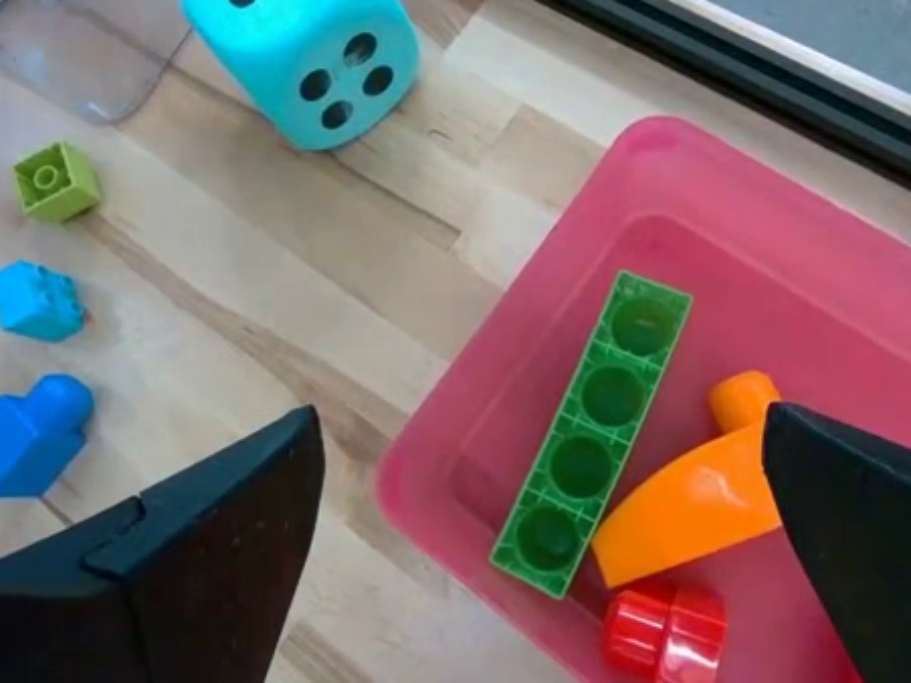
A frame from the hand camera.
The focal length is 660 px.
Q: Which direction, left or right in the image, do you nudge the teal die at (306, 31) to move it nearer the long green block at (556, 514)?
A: Right
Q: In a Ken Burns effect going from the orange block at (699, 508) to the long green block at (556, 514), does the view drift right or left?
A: Left
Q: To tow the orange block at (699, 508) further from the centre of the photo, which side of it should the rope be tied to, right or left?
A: Right
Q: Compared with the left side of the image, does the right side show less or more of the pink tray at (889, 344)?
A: More
